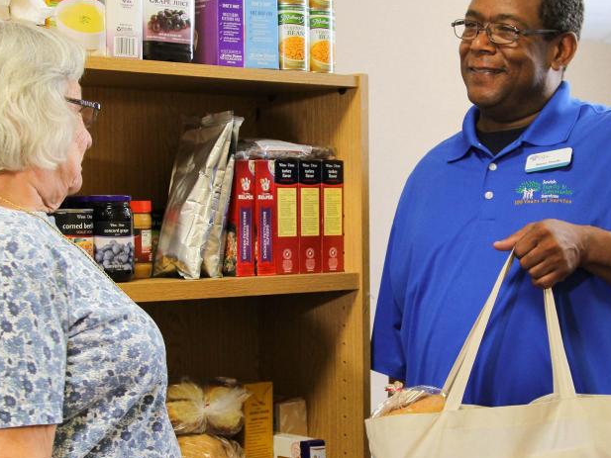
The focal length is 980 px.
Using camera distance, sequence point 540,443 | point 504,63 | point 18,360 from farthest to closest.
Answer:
point 504,63 → point 540,443 → point 18,360

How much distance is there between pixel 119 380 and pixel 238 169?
2.63ft

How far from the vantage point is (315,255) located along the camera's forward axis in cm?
208

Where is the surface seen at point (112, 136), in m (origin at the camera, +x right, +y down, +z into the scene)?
(-0.43, -0.21, 2.18)

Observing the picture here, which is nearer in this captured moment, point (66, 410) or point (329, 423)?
point (66, 410)

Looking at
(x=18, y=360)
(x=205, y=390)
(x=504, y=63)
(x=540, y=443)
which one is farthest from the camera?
(x=205, y=390)

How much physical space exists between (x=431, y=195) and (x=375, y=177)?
74cm

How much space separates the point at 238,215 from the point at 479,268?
51cm

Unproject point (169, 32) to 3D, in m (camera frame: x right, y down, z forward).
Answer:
(-0.26, -0.38, 1.90)

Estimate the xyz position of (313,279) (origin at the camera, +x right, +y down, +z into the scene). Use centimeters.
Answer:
(2, 11, 203)

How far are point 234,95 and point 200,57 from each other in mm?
308

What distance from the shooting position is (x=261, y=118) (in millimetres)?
2362

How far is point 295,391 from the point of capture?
2308mm

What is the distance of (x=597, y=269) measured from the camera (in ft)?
5.32

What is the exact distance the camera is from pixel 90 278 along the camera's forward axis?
1.29m

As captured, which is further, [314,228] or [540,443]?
[314,228]

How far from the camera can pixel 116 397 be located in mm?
1289

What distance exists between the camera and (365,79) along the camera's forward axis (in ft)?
6.82

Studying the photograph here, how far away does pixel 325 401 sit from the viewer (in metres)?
2.22

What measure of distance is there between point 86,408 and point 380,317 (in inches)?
36.3

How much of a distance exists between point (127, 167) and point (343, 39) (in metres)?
0.73

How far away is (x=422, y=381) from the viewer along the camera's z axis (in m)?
1.86
